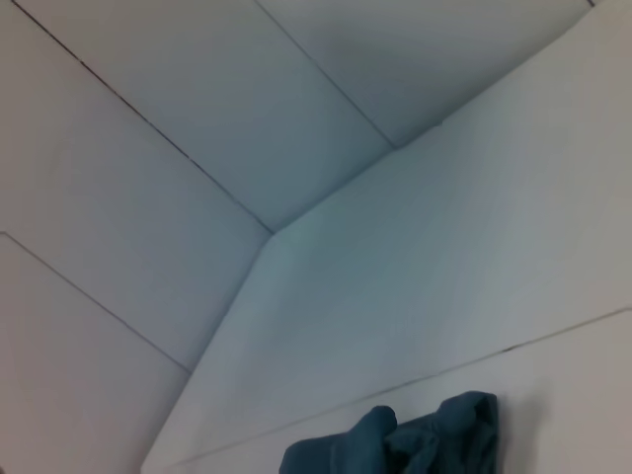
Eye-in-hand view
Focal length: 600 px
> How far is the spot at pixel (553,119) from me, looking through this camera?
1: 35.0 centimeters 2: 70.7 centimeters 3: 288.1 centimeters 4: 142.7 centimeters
2
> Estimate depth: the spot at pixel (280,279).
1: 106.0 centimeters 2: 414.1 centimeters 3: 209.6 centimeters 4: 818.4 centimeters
1
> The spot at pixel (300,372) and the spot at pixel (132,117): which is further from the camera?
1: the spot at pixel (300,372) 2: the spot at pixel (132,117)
2
